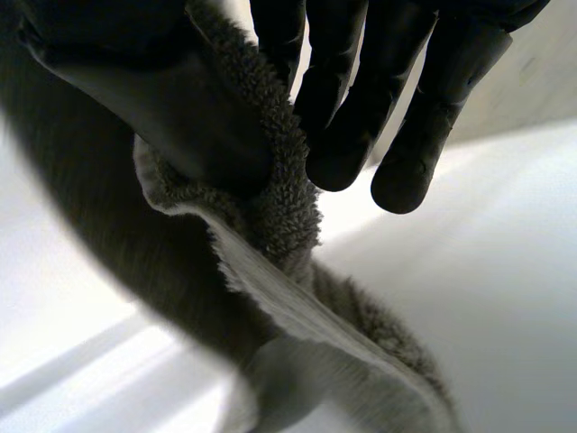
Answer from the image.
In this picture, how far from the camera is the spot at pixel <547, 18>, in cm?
48.5 cm

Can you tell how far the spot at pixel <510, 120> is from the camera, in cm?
57.2 cm

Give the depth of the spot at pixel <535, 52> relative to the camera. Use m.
0.511 m

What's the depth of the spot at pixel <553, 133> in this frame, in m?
0.502 m

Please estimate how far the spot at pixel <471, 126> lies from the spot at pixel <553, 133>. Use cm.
14.0 cm

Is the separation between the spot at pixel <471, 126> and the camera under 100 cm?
Yes

